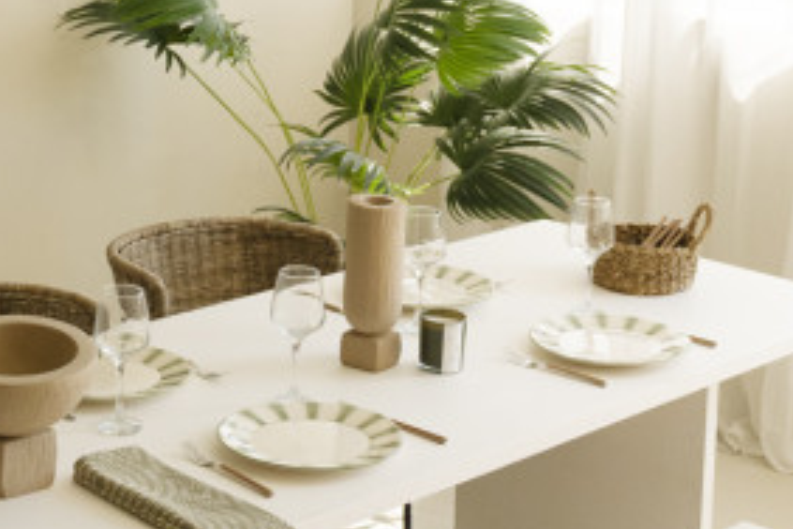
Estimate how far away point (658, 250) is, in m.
3.857
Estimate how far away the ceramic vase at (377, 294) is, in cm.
348.0
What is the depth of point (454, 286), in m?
3.851
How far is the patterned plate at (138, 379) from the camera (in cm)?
336.8
